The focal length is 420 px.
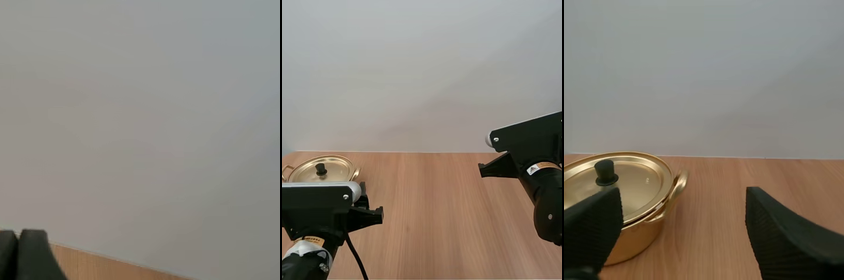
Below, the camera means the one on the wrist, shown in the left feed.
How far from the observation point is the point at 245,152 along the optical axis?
474 mm

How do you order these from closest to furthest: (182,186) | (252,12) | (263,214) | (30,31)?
1. (30,31)
2. (252,12)
3. (182,186)
4. (263,214)

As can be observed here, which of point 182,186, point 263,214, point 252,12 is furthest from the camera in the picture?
point 263,214

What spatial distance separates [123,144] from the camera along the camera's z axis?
43.5cm

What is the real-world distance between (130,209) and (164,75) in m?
0.160

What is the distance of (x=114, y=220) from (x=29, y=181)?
0.364 ft

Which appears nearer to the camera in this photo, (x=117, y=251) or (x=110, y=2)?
(x=110, y=2)

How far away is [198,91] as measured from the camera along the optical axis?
42.6 cm

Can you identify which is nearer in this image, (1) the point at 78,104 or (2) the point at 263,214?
(1) the point at 78,104

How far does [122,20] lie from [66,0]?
5.3 centimetres

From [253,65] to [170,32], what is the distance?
9.4 cm

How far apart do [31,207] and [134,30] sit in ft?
0.717

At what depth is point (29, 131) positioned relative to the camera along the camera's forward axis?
40.4 centimetres

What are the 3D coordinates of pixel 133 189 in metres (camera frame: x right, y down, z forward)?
(-0.009, 0.055, 0.464)

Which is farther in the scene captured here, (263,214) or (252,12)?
(263,214)

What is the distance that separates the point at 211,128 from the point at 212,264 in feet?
0.624

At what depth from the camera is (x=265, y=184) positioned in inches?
19.69

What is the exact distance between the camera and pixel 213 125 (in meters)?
0.449

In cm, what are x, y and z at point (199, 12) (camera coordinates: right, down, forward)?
(5.2, -11.6, 38.9)

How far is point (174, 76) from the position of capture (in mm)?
413

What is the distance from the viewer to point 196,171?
47.1 cm

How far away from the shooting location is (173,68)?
409 millimetres

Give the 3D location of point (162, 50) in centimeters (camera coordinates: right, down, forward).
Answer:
(2.0, -8.4, 39.7)
